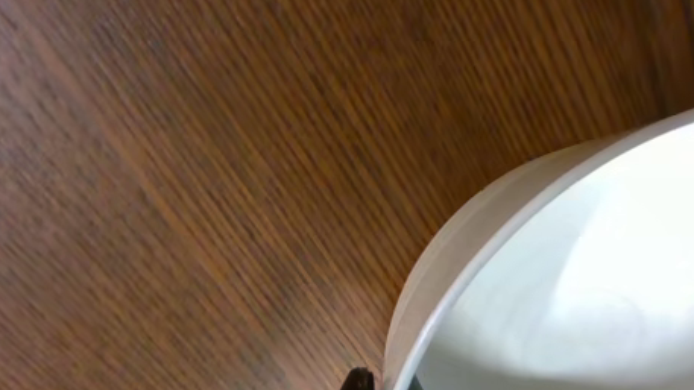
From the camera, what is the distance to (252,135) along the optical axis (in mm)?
103

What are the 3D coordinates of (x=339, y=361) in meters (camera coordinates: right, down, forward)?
(-0.002, 0.039, 0.115)

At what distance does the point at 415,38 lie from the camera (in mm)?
101

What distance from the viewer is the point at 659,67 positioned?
0.338 ft

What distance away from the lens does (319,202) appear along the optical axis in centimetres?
10.7

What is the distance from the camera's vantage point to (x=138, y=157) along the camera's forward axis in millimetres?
104

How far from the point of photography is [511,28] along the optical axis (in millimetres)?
101

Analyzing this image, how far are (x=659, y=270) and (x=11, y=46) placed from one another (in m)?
0.14

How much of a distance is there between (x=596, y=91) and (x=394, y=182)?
1.89 inches

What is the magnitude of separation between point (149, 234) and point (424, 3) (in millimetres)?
74

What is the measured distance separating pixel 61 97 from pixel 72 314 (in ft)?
0.15

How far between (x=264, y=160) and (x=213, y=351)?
4.6 centimetres

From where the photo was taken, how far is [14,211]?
105 mm

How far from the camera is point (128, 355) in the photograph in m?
0.11

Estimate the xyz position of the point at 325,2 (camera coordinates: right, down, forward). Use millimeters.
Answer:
(-4, -38, 99)

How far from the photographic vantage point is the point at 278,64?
3.97 inches

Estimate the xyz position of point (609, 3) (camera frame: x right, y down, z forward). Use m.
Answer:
(0.055, -0.040, 0.100)
